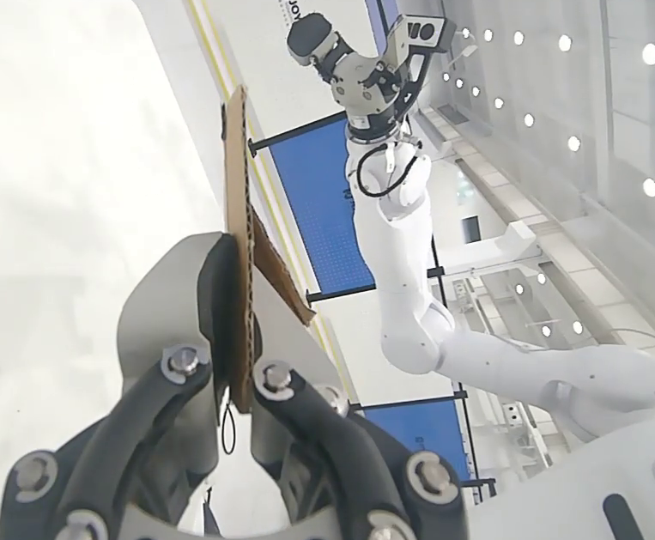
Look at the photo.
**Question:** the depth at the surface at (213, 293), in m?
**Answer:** 0.108 metres.

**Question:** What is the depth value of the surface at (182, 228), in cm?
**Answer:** 60.3 centimetres.

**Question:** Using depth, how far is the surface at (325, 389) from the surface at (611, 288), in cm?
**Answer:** 644.3 centimetres.

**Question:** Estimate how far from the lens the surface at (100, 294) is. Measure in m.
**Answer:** 0.387 metres.

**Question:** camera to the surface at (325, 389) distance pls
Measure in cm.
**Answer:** 9.1 centimetres.

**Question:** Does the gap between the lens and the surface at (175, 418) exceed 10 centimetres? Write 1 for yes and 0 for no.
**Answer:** 0

